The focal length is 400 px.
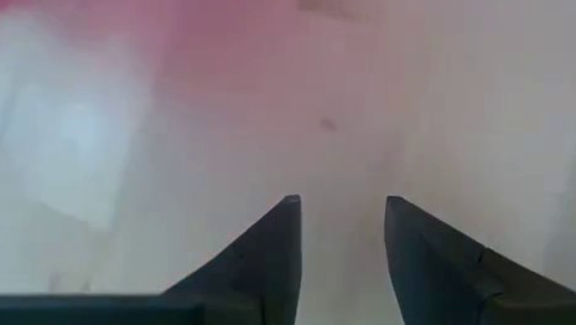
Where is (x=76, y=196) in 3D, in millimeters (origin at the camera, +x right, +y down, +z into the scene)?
(-81, 13, 159)

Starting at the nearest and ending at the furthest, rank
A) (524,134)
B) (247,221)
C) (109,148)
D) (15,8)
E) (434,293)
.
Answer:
(434,293) < (524,134) < (247,221) < (109,148) < (15,8)

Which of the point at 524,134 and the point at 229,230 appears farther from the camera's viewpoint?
the point at 229,230

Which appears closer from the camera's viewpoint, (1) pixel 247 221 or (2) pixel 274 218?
(2) pixel 274 218

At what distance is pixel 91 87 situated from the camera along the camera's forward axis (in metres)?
0.162

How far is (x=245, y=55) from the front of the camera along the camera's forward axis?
144 millimetres

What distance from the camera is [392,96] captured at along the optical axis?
12.6 centimetres

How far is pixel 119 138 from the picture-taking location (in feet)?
0.512

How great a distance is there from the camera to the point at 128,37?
0.160 metres

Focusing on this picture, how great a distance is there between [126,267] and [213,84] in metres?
0.072

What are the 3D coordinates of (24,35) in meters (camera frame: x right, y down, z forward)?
(-0.115, -0.055, 0.179)

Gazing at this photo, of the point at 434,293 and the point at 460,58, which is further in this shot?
the point at 460,58

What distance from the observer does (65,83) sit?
0.549 ft

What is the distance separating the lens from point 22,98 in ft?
0.571

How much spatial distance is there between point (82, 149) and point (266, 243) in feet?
0.370

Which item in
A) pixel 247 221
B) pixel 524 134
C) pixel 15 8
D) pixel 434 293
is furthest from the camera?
pixel 15 8

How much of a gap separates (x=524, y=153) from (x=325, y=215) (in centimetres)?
6.1

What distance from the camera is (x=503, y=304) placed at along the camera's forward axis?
58 mm

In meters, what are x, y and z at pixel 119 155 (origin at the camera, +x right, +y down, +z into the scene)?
(-0.063, -0.003, 0.155)

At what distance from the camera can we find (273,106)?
138mm

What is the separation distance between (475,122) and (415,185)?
25 mm

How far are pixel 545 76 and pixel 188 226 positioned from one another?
12.2cm

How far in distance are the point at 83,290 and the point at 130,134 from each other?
6.0cm
